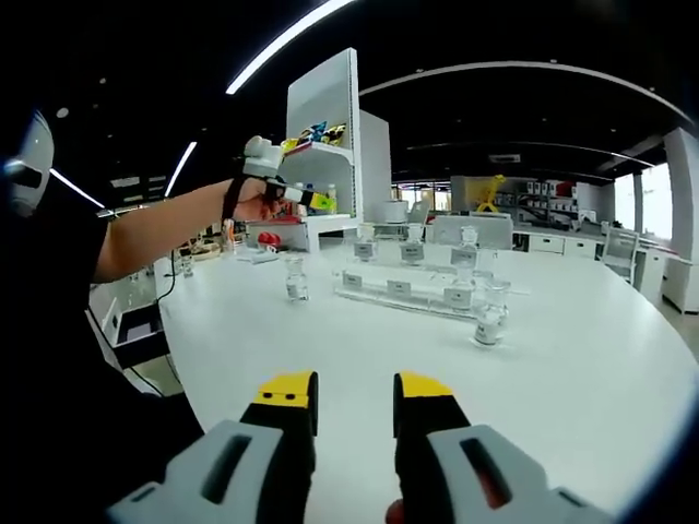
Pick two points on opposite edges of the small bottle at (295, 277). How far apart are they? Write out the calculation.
Actual size ≈ 9.0 cm
Edges: (293, 257), (298, 299)
Size in the image = √((298 − 293)² + (299 − 257)²) = 42 px
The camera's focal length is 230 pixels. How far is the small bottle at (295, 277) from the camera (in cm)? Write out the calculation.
Distance from the camera = focal length × actual size / size in the image = 230 × 9.0 / 42 = 49.3 cm
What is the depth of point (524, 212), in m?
4.387
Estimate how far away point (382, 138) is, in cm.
344.6
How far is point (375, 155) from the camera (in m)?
3.299
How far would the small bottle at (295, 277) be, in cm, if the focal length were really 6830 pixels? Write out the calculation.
Distance from the camera = focal length × actual size / size in the image = 6830 × 9.0 / 42 = 1463.6 cm
